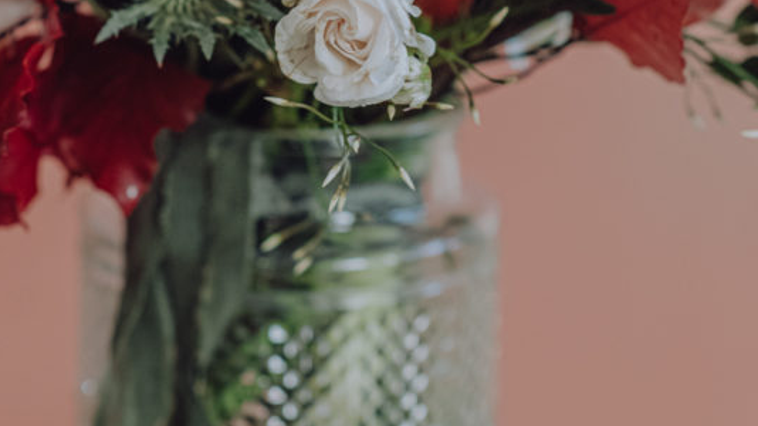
Is the red leaf with veins near 110,107 more than 2.7cm wide, edge to edge?
Yes
Looking at this photo, what's the depth of the red leaf with veins near 110,107? (Unit: cm) Number only.
43.9
The red leaf with veins near 110,107 is how far from the glass jar vase near 293,321? (Unit: cm) Number only.
7.6
